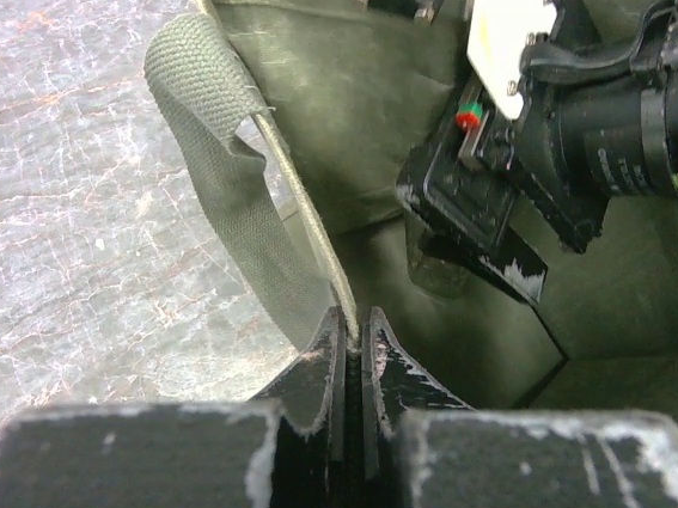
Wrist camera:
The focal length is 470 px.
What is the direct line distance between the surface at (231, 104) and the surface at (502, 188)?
Roughly 10.4 centimeters

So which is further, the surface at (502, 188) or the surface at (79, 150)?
The surface at (79, 150)

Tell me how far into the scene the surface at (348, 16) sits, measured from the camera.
Roughly 17.7 centimeters

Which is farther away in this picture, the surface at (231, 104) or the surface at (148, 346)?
The surface at (148, 346)

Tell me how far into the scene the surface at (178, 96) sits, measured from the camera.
Roughly 14.1 centimeters

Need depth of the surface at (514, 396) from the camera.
Roughly 34.5 centimeters

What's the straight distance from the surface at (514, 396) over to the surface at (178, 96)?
Roughly 31.4 centimeters

